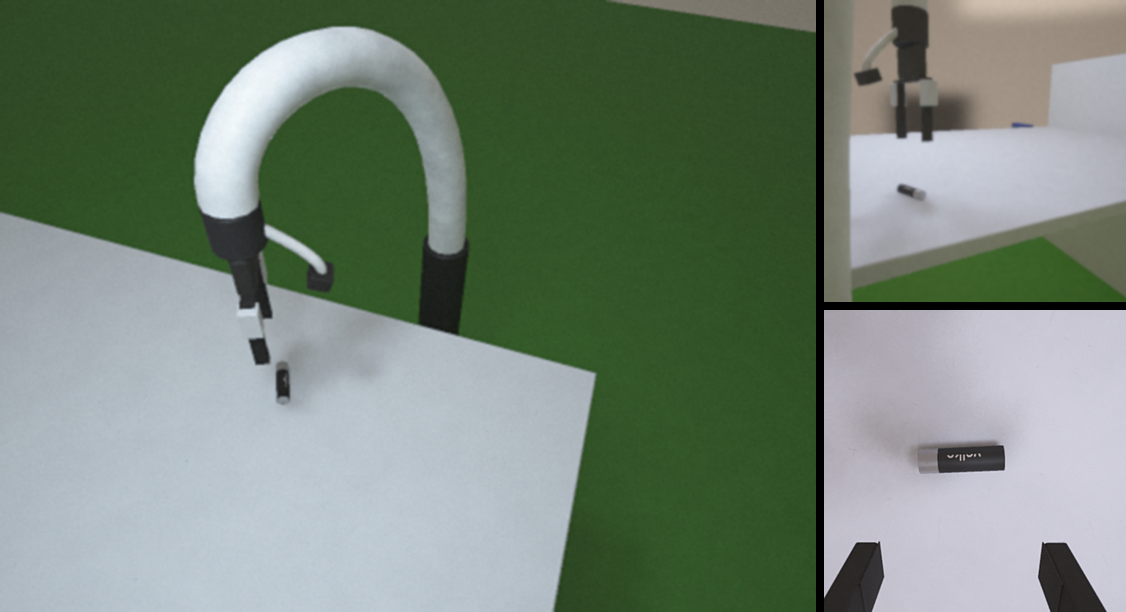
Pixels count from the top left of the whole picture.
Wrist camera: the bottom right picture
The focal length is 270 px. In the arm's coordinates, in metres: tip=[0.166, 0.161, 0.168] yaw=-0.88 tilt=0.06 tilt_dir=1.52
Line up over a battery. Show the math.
Battery: at (961, 460)
Spot straight below the gripper: (966, 472)
Error right in the picture ≈ -0.004 m
Error up in the picture ≈ 0.017 m
Picture right, in the arm's axes = (cos(yaw), sin(yaw)) = (cos(-0.88), sin(-0.88)) = (0.637, -0.771)
Picture up, in the arm's axes = (-sin(yaw), cos(yaw)) = (0.771, 0.637)
Move = error right × picture right + error up × picture up = -0.004 × (0.637, -0.771) + 0.017 × (0.771, 0.637) = (0.011, 0.014) m
Goal = tip + move = (0.166, 0.161) + (0.011, 0.014) = (0.177, 0.175) m
Distance to move = √(0.011² + 0.014²) = 0.018 m
Lined up to begin with (within 0.02 m)? 0.018 < 0.02, so yes
